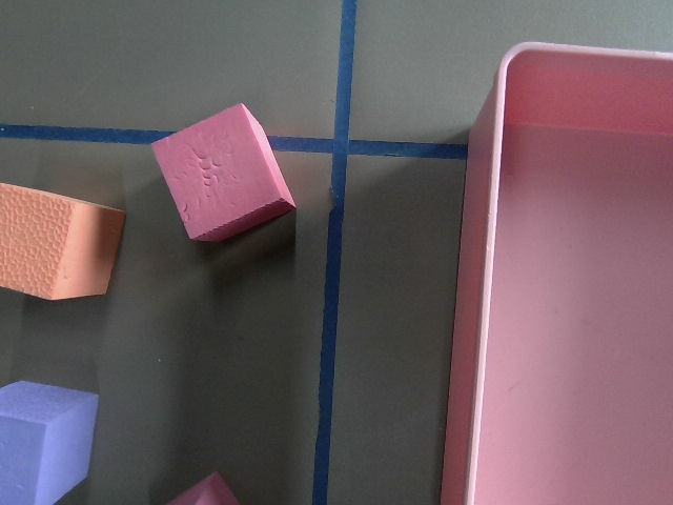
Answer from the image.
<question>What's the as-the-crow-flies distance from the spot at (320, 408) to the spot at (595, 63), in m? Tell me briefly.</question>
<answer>The vector from the spot at (320, 408) to the spot at (595, 63) has a length of 0.27m.</answer>
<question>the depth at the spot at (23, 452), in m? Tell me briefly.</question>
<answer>The depth of the spot at (23, 452) is 0.29m.</answer>
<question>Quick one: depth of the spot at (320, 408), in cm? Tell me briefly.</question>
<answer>Looking through the camera, the spot at (320, 408) is about 34cm away.</answer>
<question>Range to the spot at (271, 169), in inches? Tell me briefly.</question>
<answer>Along the camera's viewing axis, the spot at (271, 169) is 11in out.</answer>
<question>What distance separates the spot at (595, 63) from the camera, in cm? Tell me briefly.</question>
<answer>In camera coordinates, the spot at (595, 63) has a depth of 24cm.</answer>
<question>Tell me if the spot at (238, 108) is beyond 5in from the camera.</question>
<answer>Yes.</answer>
